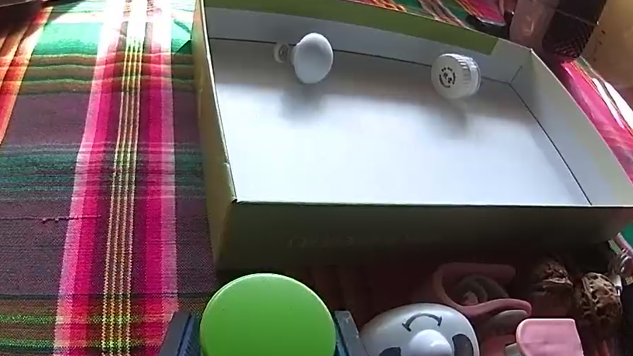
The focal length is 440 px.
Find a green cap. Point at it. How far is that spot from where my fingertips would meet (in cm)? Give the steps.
Where the fingertips would meet: pixel (259, 327), depth: about 13.1 cm
Green cap: pixel (268, 343), depth: about 9.9 cm
Ahead = object depth - fingertip depth = 9.9 - 13.1 = -3.2 cm
Right of the fingertips: about 0.2 cm
Down from the fingertips: about -0.4 cm
Distance = sqrt(ahead^2 + right^2 + down^2) = sqrt((-3.2)^2 + 0.2^2 + (-0.4)^2) = 3.2 cm
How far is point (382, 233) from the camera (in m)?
0.140
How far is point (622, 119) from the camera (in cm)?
34.6
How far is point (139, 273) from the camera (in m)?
0.138
